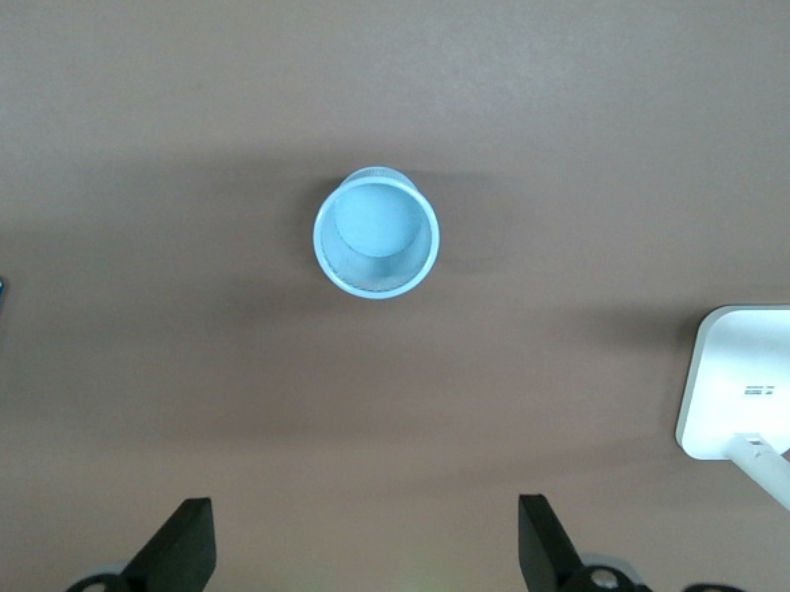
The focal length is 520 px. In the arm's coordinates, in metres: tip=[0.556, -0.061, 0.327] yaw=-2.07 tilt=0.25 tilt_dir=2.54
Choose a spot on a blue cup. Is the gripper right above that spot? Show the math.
Blue cup: pixel (374, 234)
Where the gripper would land: (391, 277)
Offset right in the picture ≈ -0.017 m
Offset up in the picture ≈ 0.019 m
Picture right, in the arm's axes = (cos(yaw), sin(yaw)) = (cos(-2.07), sin(-2.07)) = (-0.479, -0.878)
Picture up, in the arm's axes = (-sin(yaw), cos(yaw)) = (0.878, -0.479)
Move = offset right × picture right + offset up × picture up = -0.017 × (-0.479, -0.878) + 0.019 × (0.878, -0.479) = (0.025, 0.006) m
Target = tip + move = (0.556, -0.061) + (0.025, 0.006) = (0.581, -0.055) m
Length of the move = √(0.025² + 0.006²) = 0.026 m
Lined up (within 0.02 m)? 0.026 ≥ 0.02, so no
